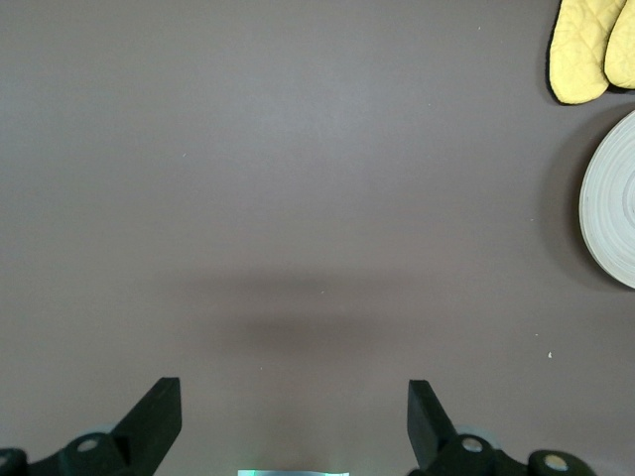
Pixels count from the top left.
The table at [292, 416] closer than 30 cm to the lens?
No

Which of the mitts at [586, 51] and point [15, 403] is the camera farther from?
Point [15, 403]

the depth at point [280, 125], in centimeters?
56.5 cm

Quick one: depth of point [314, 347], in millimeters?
624 mm

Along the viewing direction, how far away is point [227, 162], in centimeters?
57.2 cm

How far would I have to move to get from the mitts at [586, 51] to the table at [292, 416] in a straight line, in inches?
28.2 in

